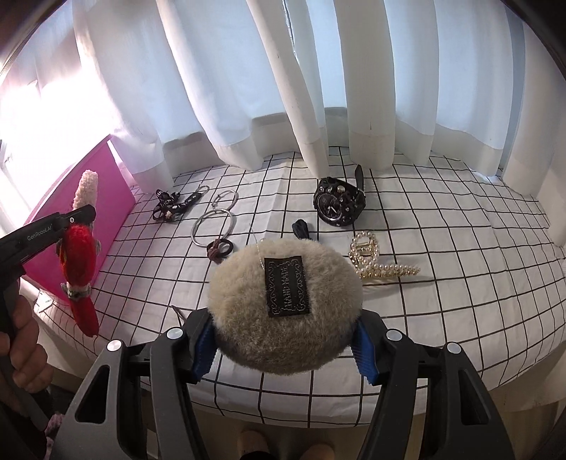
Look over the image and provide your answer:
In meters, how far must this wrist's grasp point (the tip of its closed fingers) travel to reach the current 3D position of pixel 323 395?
0.112

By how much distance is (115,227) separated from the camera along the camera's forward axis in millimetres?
364

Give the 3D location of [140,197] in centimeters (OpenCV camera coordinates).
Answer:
(-35.4, -10.9, 44.8)

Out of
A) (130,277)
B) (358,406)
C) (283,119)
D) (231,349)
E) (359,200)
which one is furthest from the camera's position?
(283,119)

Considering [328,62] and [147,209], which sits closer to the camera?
[328,62]

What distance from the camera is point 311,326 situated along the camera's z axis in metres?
0.077

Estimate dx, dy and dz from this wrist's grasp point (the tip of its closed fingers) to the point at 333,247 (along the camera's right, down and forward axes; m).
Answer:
(0.059, -0.029, 0.131)

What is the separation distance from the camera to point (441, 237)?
23.6 centimetres

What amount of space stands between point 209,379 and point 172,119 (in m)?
0.481

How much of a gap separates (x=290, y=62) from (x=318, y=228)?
0.225 meters

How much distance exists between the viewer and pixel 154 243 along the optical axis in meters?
0.328

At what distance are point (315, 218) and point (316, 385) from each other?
0.209 meters

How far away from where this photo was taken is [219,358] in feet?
0.643

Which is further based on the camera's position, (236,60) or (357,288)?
(236,60)

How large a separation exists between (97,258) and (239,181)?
325 millimetres

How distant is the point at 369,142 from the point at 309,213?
156mm

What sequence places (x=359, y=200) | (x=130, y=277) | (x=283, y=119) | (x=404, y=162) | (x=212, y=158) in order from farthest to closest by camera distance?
(x=212, y=158) > (x=283, y=119) > (x=404, y=162) > (x=130, y=277) > (x=359, y=200)

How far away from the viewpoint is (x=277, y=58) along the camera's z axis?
0.657 ft

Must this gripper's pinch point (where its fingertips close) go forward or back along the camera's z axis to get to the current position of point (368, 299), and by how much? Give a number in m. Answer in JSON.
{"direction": "forward", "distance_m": 0.082}

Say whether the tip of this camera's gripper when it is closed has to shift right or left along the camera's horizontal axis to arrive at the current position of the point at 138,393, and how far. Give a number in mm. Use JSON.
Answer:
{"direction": "left", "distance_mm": 56}

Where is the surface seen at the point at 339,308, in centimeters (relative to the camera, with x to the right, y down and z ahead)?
(2.2, 2.6, 8.2)

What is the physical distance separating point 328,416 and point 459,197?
36.5cm

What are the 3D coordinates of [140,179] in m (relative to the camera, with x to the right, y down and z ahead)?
(-0.332, -0.144, 0.412)

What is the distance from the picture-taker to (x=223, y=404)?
0.551ft

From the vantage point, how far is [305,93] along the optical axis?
0.244 m

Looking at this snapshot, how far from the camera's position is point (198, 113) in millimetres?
316
